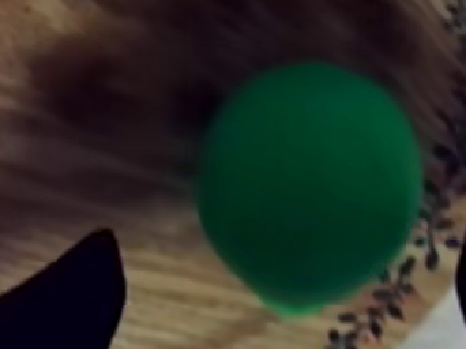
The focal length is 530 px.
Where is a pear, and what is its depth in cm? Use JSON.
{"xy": [305, 186], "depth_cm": 12.2}
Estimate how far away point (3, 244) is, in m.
0.166
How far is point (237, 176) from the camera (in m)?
0.125
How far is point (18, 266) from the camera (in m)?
0.170
